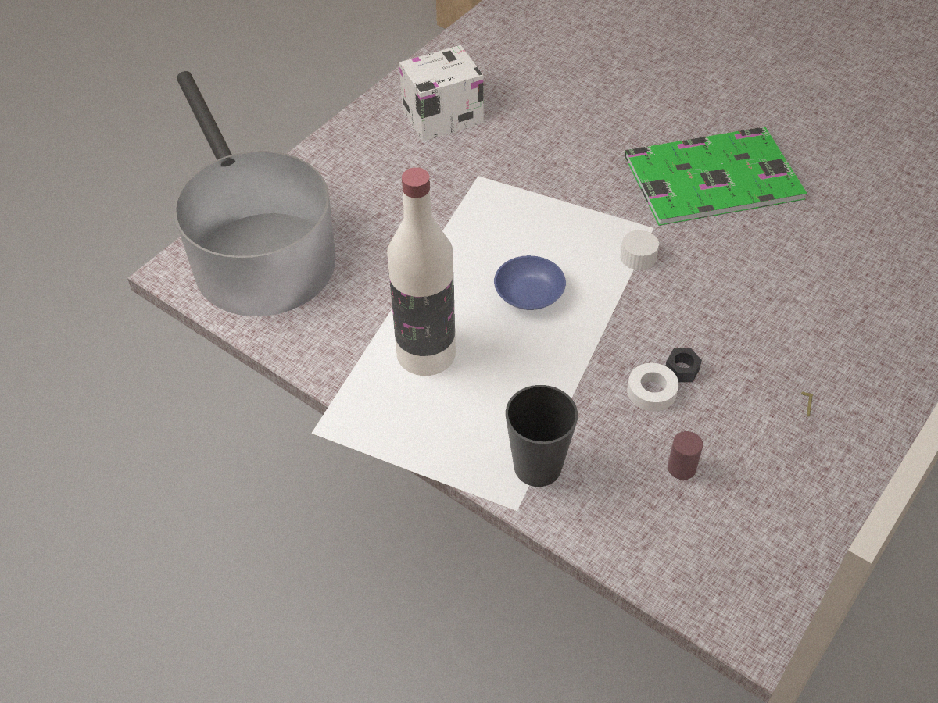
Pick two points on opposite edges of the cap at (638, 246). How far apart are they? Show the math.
Actual span ≈ 5.6 cm
Endpoints: (635, 269), (642, 230)
Span in pixels = sqrt((642 - 635)^2 + (269 - 230)^2) = 40 px
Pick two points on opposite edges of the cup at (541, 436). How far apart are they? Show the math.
Actual span ≈ 12.0 cm
Endpoints: (541, 385), (541, 486)
Span in pixels = 486 - 385 = 101 px
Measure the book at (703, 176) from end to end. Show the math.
Actual span ≈ 22.7 cm
Endpoints: (640, 188), (787, 162)
Span in pixels = sqrt((787 - 640)^2 + (188 - 162)^2) = 149 px
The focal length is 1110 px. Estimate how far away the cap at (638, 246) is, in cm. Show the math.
Depth = focal length * actual span / span in pixels = 1110 * 5.6 / 40 = 155.4 cm
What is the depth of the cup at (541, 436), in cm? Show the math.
Depth = focal length * actual span / span in pixels = 1110 * 12.0 / 101 = 131.9 cm
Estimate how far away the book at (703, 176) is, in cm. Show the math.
Depth = focal length * actual span / span in pixels = 1110 * 22.7 / 149 = 169.1 cm
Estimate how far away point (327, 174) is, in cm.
164.6
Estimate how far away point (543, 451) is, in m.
1.228
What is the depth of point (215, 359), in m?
2.442
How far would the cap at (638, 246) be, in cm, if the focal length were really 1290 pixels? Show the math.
Depth = focal length * actual span / span in pixels = 1290 * 5.6 / 40 = 180.6 cm
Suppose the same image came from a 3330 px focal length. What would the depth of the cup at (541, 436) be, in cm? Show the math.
Depth = focal length * actual span / span in pixels = 3330 * 12.0 / 101 = 395.6 cm
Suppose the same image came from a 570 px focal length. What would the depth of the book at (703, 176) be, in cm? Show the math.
Depth = focal length * actual span / span in pixels = 570 * 22.7 / 149 = 86.8 cm
